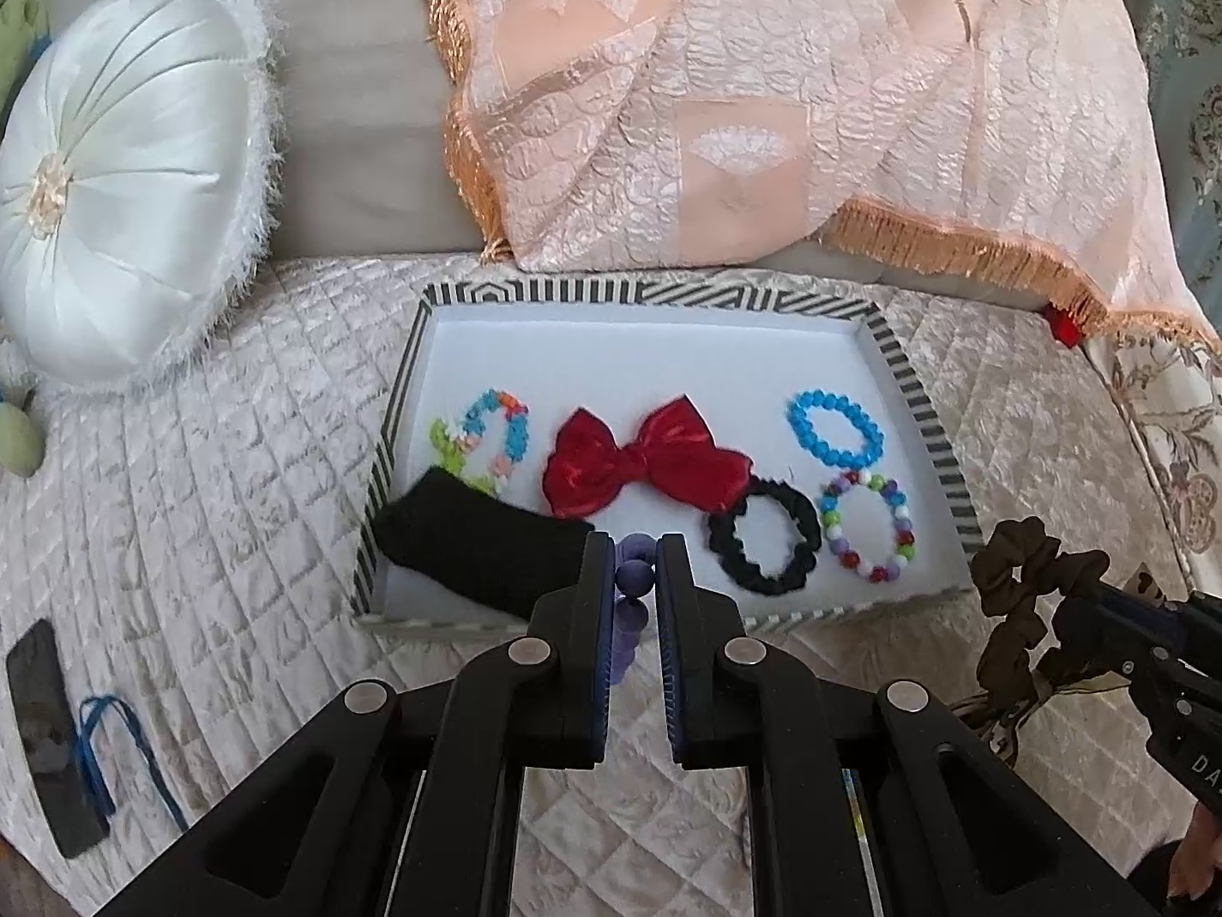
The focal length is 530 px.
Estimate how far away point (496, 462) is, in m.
0.29
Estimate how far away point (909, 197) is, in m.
0.36
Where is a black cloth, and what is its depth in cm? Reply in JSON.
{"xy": [491, 552], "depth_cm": 23.4}
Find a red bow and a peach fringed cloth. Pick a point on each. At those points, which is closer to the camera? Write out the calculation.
Red bow: at (672, 455), depth ~ 28.2 cm
Peach fringed cloth: at (696, 63), depth ~ 32.2 cm
Comparison: 28.2 < 32.2
Answer: red bow
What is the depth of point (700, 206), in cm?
37.8
